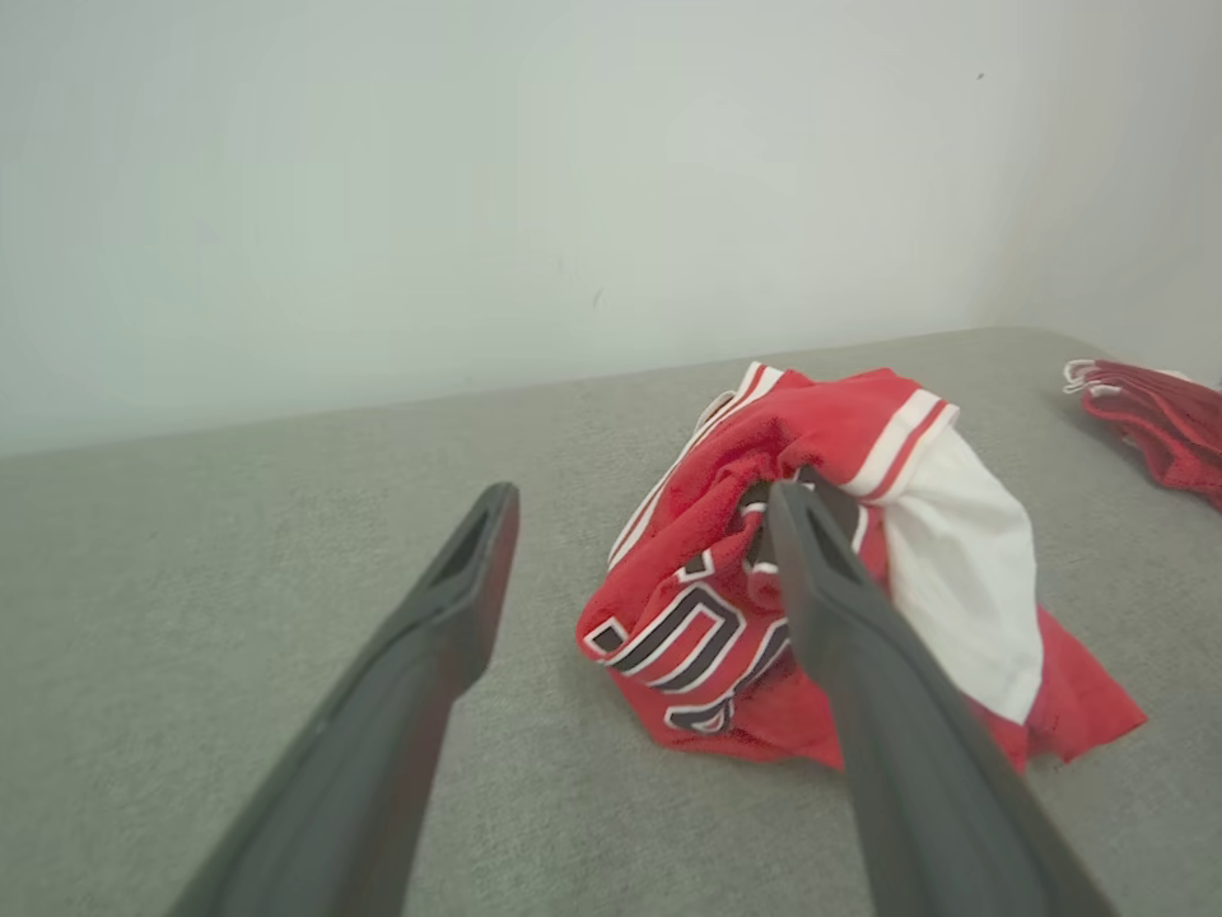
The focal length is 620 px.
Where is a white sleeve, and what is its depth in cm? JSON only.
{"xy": [959, 536], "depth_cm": 20.1}
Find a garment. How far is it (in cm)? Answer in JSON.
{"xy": [681, 625], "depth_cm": 20.3}
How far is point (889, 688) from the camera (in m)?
0.068
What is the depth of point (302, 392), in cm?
52.5
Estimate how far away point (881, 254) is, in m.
0.664
